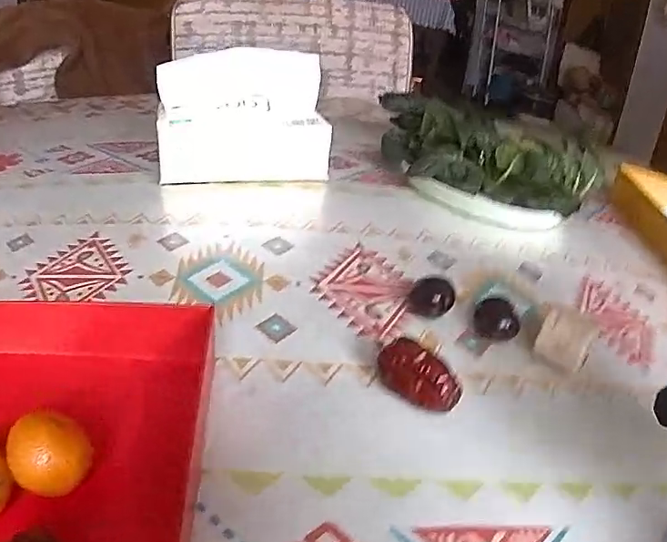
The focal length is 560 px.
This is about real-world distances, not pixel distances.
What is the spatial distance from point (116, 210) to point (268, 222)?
0.387 ft

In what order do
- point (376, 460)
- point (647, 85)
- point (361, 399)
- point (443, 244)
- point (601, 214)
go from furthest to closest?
point (647, 85), point (601, 214), point (443, 244), point (361, 399), point (376, 460)

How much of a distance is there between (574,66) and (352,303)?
381.7cm

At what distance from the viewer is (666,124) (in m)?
2.509

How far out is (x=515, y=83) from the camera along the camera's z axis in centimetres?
378.6

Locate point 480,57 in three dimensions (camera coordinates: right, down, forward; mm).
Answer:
(1078, -1580, 3778)

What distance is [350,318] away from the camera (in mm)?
323

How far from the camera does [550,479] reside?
24.3 cm

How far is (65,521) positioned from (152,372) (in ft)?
0.298

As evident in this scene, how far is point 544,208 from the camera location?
44.6cm

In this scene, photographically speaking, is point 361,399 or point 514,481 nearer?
point 514,481

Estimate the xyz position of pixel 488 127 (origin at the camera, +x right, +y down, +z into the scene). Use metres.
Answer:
(0.143, -0.138, 0.497)

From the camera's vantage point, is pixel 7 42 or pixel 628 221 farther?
pixel 7 42

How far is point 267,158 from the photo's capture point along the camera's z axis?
0.453 meters

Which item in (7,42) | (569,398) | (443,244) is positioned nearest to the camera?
(569,398)

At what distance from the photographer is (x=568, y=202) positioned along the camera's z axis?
1.459ft

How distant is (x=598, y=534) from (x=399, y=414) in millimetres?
114

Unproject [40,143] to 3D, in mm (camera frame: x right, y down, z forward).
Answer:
(-301, -152, 533)

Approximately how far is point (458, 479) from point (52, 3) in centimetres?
94.0

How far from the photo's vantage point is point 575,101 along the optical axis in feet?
10.964

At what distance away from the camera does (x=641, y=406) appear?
299 mm

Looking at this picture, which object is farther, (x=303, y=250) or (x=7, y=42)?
(x=7, y=42)

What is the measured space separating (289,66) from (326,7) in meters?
0.529
